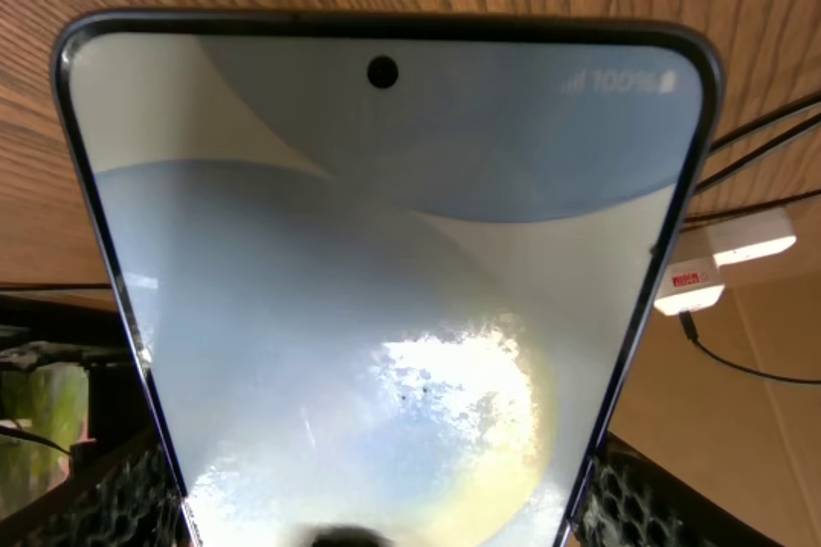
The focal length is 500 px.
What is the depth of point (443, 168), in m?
0.061
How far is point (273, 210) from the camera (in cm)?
6.4
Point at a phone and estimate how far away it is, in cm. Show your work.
Pixel: (383, 185)
Opposite edges: (112, 279), (656, 285)
Apparent size = √((656 - 112)² + (285 - 279)²) = 544 px
Actual size ≈ 7.5 cm
Depth = focal length × actual size / apparent size = 500 × 7.5 / 544 = 6.9 cm
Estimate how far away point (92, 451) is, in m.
0.357
